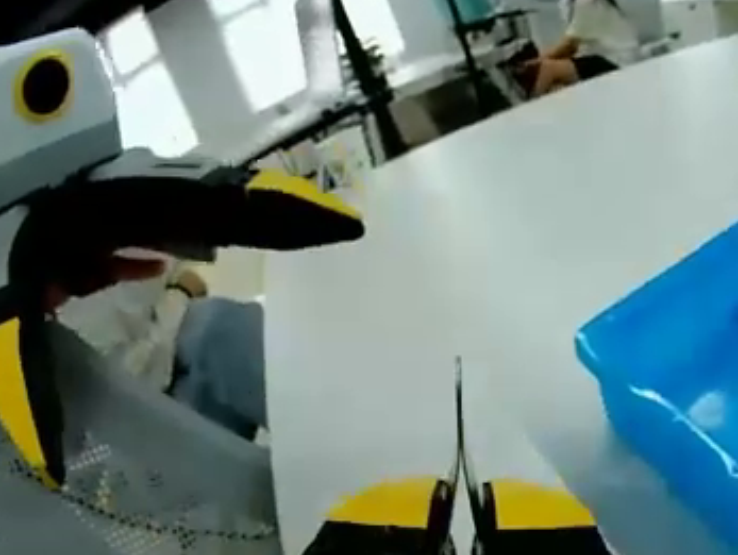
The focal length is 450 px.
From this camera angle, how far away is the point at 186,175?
0.557 feet

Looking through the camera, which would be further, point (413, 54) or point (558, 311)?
point (413, 54)

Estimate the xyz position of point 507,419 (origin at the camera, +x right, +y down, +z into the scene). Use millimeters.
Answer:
(64, 69, 200)

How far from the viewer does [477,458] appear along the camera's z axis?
19.0cm

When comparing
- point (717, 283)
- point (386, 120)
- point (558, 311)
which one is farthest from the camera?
point (386, 120)

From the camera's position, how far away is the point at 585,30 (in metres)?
1.63

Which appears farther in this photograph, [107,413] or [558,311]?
[558,311]

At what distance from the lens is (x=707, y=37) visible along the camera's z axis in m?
2.00

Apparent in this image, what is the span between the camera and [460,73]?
1.85 m

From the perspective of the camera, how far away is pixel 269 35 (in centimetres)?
368.2

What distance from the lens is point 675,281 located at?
15.2 centimetres

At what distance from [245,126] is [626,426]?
4.31 m

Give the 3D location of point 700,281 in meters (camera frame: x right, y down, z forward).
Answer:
(0.140, 0.003, 0.154)

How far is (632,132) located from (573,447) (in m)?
0.40

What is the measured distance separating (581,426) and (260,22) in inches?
171.63

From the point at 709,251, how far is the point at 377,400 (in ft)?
0.63

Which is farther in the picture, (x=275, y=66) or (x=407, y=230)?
(x=275, y=66)

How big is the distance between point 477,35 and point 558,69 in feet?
1.53

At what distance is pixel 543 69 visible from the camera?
5.897ft

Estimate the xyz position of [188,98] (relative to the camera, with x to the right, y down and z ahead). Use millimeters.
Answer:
(-1791, -1644, 3812)

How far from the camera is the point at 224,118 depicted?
3930mm

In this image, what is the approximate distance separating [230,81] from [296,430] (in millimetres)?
4226

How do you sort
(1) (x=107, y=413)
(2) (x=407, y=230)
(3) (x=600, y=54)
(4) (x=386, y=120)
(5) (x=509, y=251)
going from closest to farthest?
(1) (x=107, y=413), (5) (x=509, y=251), (2) (x=407, y=230), (4) (x=386, y=120), (3) (x=600, y=54)
